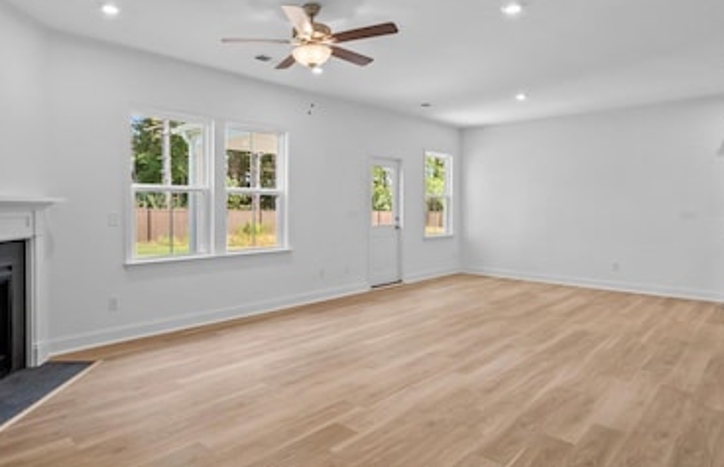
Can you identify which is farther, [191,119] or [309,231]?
[309,231]

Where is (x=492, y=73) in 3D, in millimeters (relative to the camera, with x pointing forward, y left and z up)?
(5599, -1446, 1818)

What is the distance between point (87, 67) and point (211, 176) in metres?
1.58

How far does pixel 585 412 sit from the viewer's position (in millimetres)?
3207

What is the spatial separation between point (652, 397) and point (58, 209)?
188 inches

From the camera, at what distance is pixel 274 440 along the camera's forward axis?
2717mm

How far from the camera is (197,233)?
5209mm

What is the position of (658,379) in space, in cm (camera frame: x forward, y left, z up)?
(386, -215, -105)

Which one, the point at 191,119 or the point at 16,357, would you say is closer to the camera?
the point at 16,357

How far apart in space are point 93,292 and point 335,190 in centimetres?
338

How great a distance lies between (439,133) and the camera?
8.71m

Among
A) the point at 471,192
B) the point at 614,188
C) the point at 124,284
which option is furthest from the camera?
the point at 471,192

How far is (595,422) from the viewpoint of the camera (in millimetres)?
3072

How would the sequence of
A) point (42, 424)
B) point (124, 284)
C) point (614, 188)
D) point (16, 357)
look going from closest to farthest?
point (42, 424) < point (16, 357) < point (124, 284) < point (614, 188)

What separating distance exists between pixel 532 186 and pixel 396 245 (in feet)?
8.29

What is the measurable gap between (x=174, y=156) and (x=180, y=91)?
2.19ft

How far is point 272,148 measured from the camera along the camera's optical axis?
5.95 m

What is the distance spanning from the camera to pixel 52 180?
159 inches

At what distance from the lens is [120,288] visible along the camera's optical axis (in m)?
4.51

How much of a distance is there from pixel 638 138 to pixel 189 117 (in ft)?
20.5

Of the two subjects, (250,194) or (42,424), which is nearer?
(42,424)

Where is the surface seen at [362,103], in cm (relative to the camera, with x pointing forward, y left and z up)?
(706, 2, 190)

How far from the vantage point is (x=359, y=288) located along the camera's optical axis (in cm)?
720
